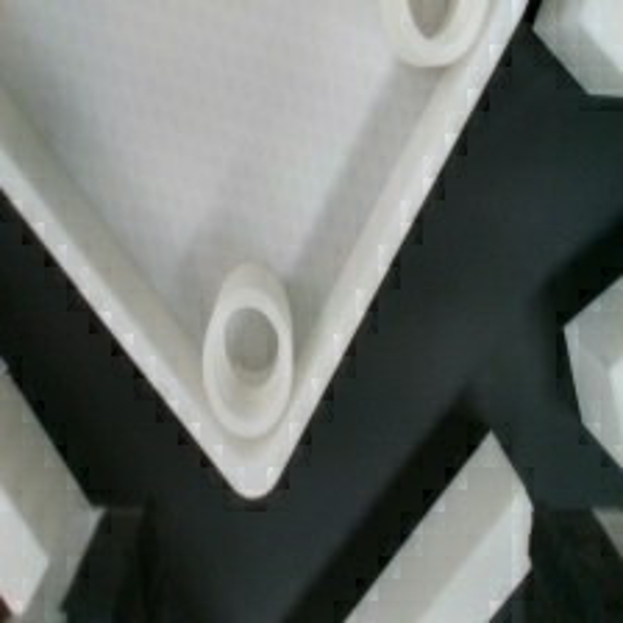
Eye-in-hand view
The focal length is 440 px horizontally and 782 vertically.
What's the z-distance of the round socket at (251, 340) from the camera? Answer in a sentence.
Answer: It's 18.8 cm away.
